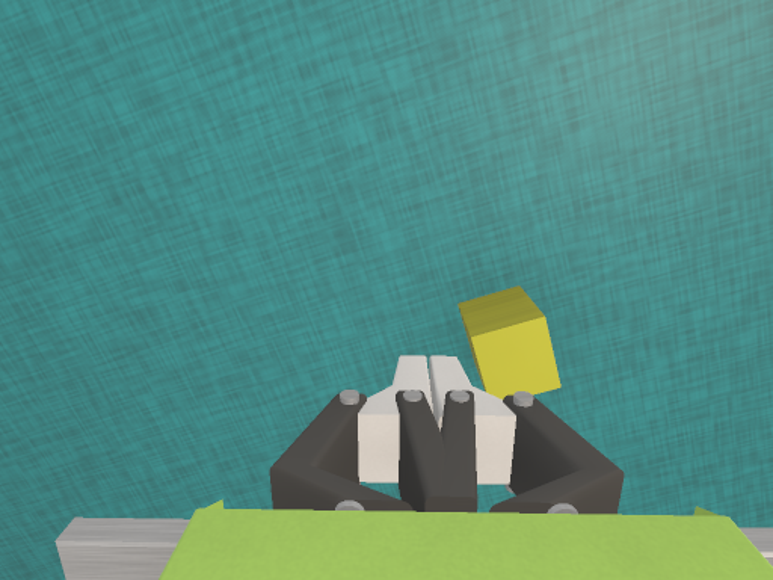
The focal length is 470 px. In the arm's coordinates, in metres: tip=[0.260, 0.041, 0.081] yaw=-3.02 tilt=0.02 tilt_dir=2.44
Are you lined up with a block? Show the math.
Block: pixel (509, 343)
Going straight down, the gripper lands at: (417, 317)
Gap right in the image ≈ 0.029 m
Gap up in the image ≈ 0.004 m
Image right, in the arm's axes = (cos(yaw), sin(yaw)) = (cos(-3.02), sin(-3.02)) = (-0.993, -0.121)
Image up, in the arm's axes = (-sin(yaw), cos(yaw)) = (0.121, -0.993)
Move = gap right × image right + gap up × image up = 0.029 × (-0.993, -0.121) + 0.004 × (0.121, -0.993) = (-0.028, -0.007) m
New position = tip + move = (0.260, 0.041) + (-0.028, -0.007) = (0.232, 0.034) m
Distance to move = √((-0.028)² + (-0.007)²) = 0.029 m
Lined up (within 0.02 m)? 0.029 ≥ 0.02, so no
